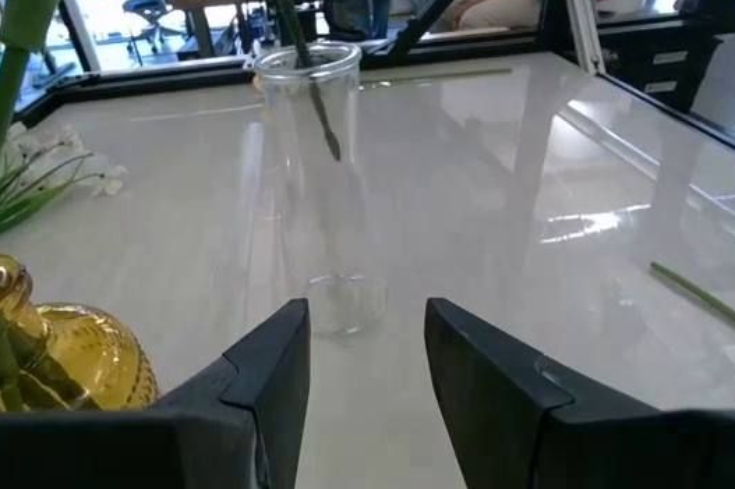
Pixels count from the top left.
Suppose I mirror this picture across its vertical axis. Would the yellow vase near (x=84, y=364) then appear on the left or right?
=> Right.
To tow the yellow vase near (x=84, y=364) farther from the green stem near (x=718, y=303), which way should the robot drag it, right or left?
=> Left.
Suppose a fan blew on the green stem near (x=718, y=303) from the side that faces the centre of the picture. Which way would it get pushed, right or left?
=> Right.
